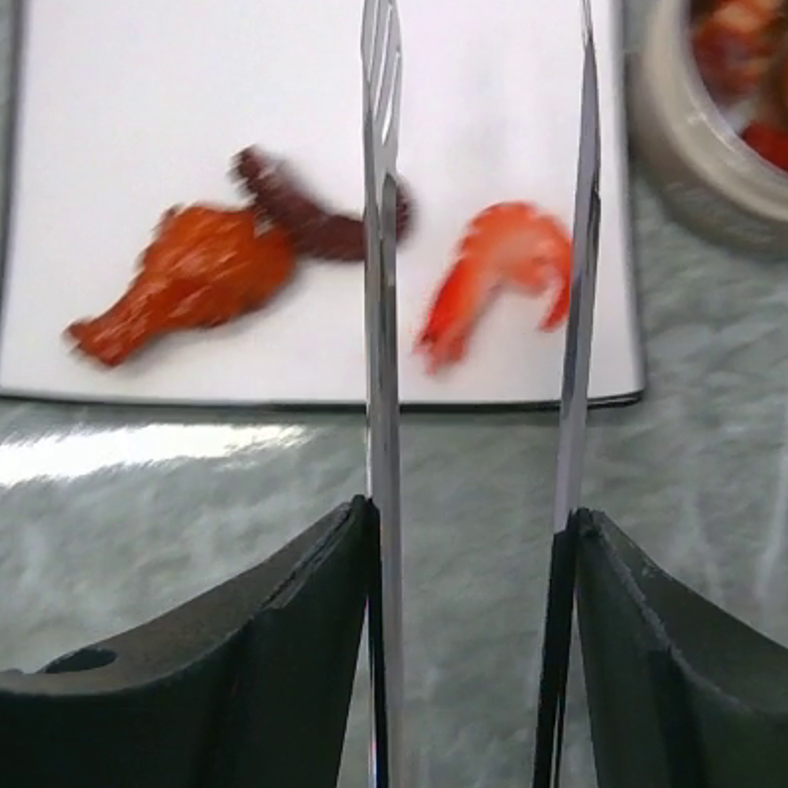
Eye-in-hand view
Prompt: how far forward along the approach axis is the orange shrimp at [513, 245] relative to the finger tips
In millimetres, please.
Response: Close to 144mm.

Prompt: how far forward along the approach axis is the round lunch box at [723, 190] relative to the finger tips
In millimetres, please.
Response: Close to 156mm.

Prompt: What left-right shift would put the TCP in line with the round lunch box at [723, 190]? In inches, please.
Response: That's 3.2in to the right.

